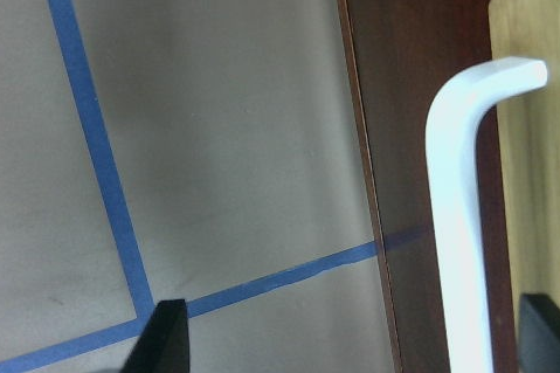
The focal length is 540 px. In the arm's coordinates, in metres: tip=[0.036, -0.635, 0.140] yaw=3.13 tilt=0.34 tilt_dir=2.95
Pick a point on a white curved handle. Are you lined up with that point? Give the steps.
White curved handle: at (465, 97)
Spot straight below the gripper: (244, 179)
Error right in the image ≈ 0.023 m
Error up in the image ≈ 0.064 m
Image right, in the arm's axes = (cos(yaw), sin(yaw)) = (cos(3.13), sin(3.13)) = (-1.000, 0.012)
Image up, in the arm's axes = (-sin(yaw), cos(yaw)) = (-0.012, -1.000)
Move = error right · image right + error up · image up = 0.023 · (-1.000, 0.012) + 0.064 · (-0.012, -1.000) = (-0.024, -0.064) m
Target = tip + move = (0.036, -0.635) + (-0.024, -0.064) = (0.012, -0.699) m
Distance to move = √((-0.024)² + (-0.064)²) = 0.068 m
Lined up (within 0.02 m)? 0.068 ≥ 0.02, so no
